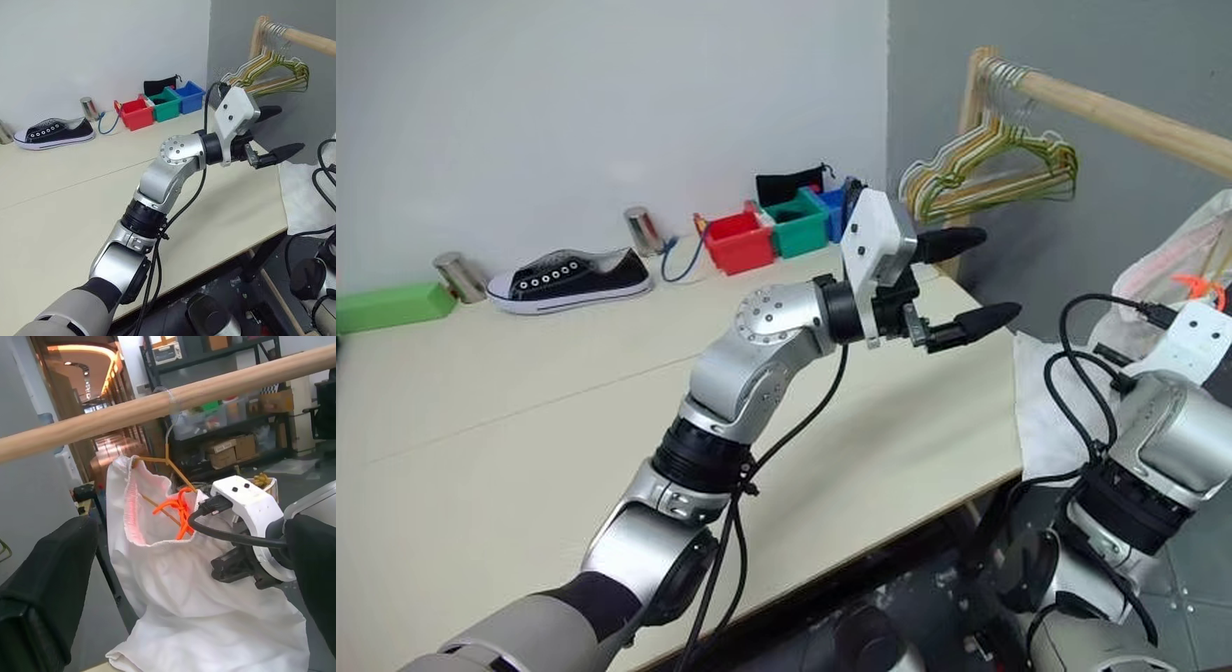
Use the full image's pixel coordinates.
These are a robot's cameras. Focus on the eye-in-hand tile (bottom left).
- camera distance: the shorts at x=176, y=602 less than the point at x=24, y=389? Reply YES or NO.
- YES.
- What's the camera depth reading for the point at x=265, y=587?
- 27.6 centimetres.
- Which would the camera see as farther away: the point at x=149, y=569 or the point at x=43, y=654?
- The point at x=149, y=569.
- Camera distance of the point at x=143, y=590?
- 36.6 centimetres.
